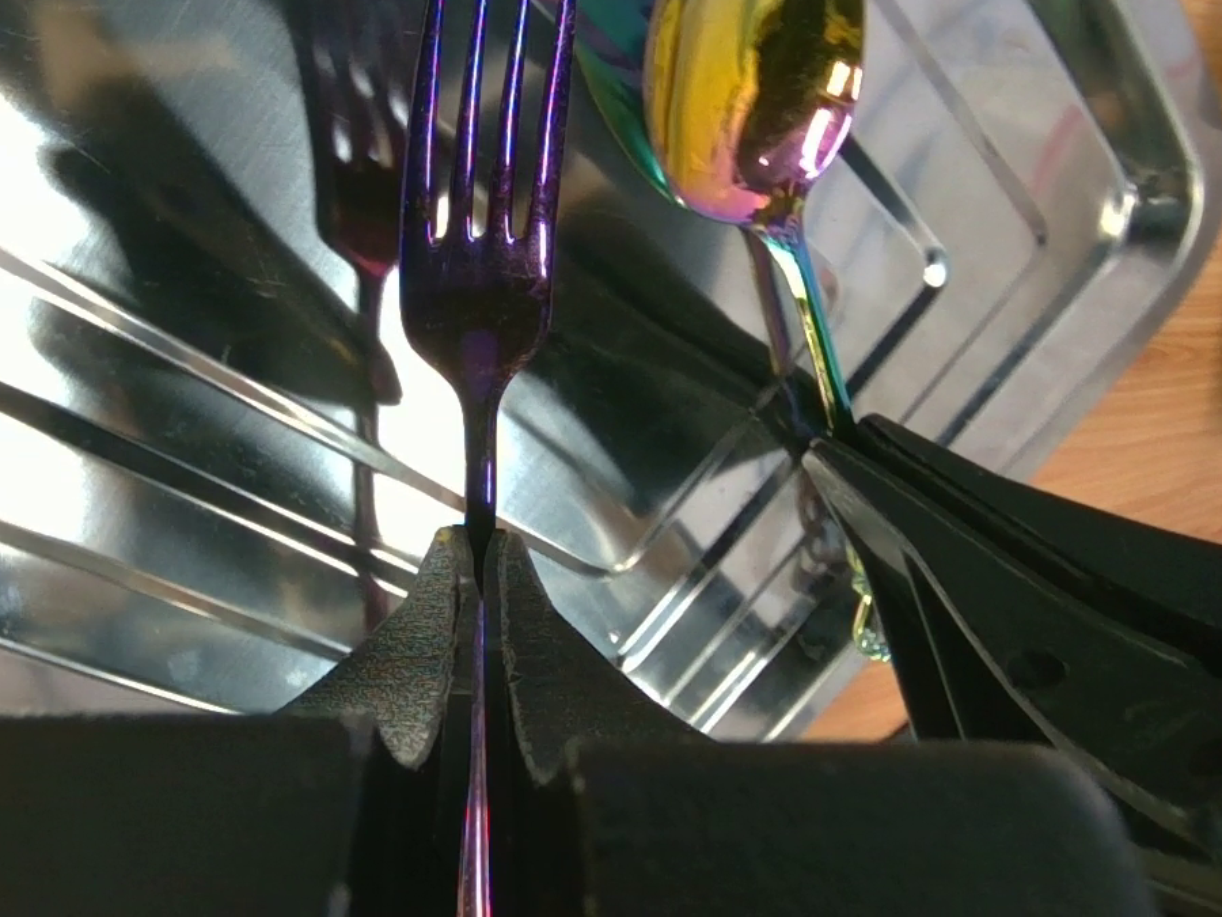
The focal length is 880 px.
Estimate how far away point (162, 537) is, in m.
0.168
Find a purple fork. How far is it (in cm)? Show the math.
Location: (477, 273)
Opposite edges: (401, 254), (551, 267)
Apparent size = sqrt((551 - 401)^2 + (267 - 254)^2) = 151 px
Real size: about 2.2 cm
Depth = focal length * real size / apparent size = 880 * 2.2 / 151 = 12.8 cm
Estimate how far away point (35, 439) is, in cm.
15.1
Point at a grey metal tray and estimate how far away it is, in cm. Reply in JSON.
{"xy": [0, 487], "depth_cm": 15.3}
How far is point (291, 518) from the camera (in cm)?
17.6
